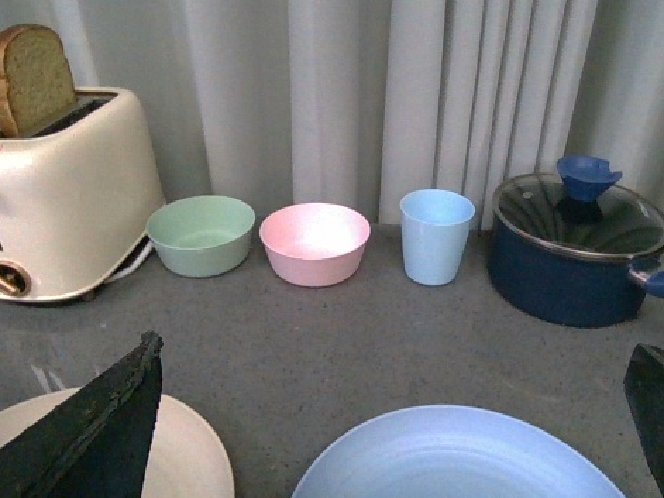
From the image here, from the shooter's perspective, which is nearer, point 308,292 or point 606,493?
point 606,493

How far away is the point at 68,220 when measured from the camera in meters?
0.513

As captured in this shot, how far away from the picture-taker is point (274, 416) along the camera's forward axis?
44.0 centimetres

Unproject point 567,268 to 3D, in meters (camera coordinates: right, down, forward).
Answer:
(0.209, 0.017, 0.494)

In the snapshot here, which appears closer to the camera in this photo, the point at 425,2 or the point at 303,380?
the point at 303,380

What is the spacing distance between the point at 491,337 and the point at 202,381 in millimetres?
260

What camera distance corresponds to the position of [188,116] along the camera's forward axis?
0.678 meters

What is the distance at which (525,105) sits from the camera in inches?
23.06

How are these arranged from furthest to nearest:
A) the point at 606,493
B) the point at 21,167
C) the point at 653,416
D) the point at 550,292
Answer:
1. the point at 550,292
2. the point at 21,167
3. the point at 606,493
4. the point at 653,416

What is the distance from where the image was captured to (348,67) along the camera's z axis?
1.949ft

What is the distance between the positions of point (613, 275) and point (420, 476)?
0.821 feet

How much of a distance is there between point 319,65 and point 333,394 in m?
0.334

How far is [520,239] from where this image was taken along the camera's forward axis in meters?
0.514

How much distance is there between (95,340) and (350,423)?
0.248 meters

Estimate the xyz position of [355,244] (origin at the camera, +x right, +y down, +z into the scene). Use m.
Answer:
(0.026, -0.005, 0.610)

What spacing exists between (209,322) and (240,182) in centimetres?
21.7

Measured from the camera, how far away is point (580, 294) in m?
0.504

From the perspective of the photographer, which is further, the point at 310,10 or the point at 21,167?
the point at 310,10

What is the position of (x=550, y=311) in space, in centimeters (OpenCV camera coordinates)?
(20.6, 5.8, 52.6)

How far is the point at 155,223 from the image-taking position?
2.021ft

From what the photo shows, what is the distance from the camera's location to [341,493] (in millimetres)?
371

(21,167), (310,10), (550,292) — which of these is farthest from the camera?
(310,10)

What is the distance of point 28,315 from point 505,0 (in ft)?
1.796
